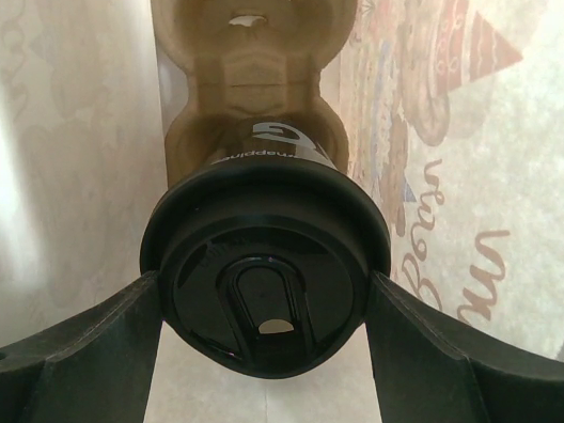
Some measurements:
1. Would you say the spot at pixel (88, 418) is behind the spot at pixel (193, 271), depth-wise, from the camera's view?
no
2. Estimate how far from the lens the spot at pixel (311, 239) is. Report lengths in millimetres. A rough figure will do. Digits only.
126
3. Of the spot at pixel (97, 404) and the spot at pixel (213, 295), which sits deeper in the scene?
spot at pixel (213, 295)
